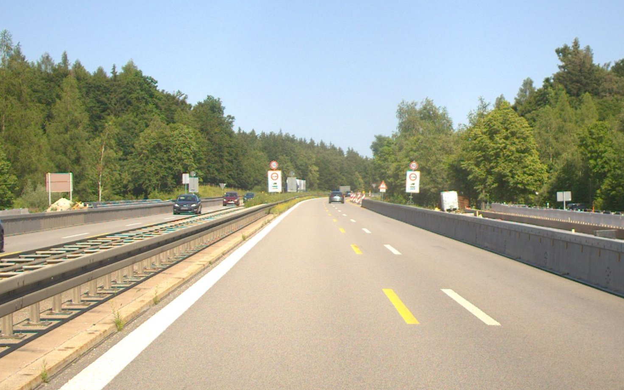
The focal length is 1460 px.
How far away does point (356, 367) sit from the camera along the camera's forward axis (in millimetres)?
12117

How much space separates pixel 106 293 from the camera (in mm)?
18958

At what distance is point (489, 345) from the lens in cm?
1387

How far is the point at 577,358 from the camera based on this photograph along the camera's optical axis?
513 inches

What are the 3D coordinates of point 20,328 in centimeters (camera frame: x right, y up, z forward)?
(-273, -124, 1368)

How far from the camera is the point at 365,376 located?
38.2ft

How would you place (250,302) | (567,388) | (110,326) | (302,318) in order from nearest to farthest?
(567,388), (110,326), (302,318), (250,302)

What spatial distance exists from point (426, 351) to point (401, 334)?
1503 millimetres

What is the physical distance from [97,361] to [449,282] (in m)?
11.7

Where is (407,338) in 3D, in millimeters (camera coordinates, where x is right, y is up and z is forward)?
(953, -1423, 14545)

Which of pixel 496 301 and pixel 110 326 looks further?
pixel 496 301

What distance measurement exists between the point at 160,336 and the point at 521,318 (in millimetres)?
4672

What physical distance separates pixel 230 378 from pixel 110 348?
2.11 metres

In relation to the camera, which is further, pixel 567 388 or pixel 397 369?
pixel 397 369

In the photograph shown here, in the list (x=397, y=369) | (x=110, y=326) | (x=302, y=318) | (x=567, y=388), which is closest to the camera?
(x=567, y=388)

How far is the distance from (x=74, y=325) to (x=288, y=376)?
12.5 feet

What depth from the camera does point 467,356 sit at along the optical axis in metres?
13.1

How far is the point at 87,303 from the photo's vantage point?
17303 mm

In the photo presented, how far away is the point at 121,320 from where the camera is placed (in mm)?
15127

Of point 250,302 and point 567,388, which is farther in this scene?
point 250,302

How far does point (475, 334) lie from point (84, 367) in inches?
185

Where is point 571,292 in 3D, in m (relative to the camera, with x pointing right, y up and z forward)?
(3.83, -1.43, 21.51)

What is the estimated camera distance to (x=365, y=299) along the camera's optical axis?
19.6 metres
